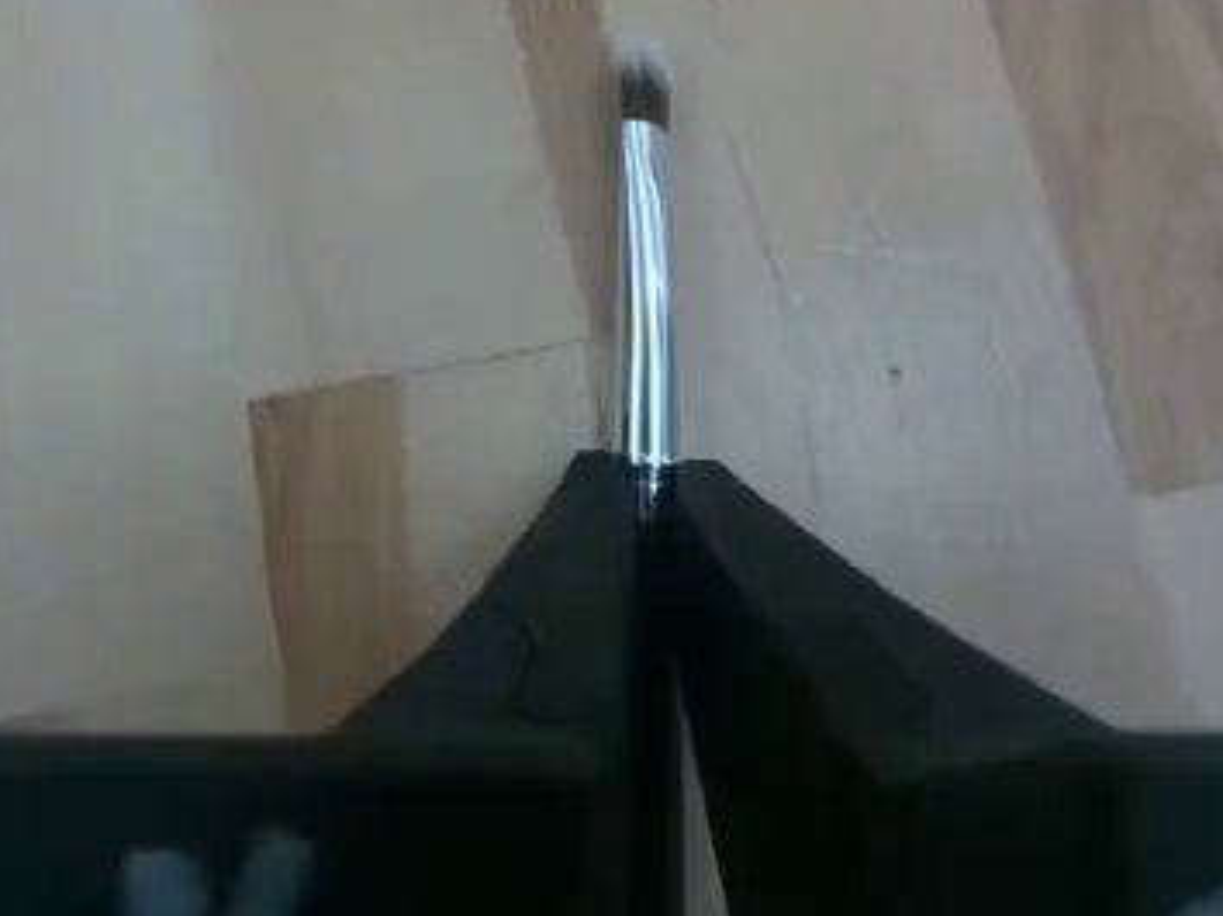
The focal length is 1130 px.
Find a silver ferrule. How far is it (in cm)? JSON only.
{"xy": [644, 433], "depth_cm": 10.2}
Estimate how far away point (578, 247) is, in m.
0.106
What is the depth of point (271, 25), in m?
0.110
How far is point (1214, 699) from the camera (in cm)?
10.3
